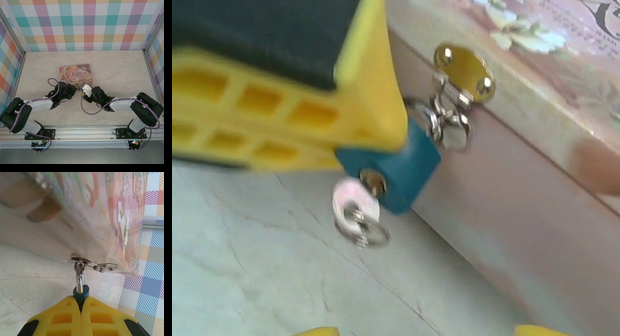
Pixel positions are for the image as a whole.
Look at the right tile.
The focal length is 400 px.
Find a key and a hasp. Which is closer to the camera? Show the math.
Key: at (351, 206), depth ≈ 9.8 cm
Hasp: at (464, 68), depth ≈ 12.1 cm
Depths: 9.8 < 12.1
Closer: key
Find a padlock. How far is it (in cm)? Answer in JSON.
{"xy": [399, 171], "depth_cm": 10.4}
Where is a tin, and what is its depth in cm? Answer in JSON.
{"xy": [588, 105], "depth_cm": 11.5}
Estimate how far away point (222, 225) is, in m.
0.175
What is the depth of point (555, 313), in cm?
15.2
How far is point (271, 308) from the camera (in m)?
0.161
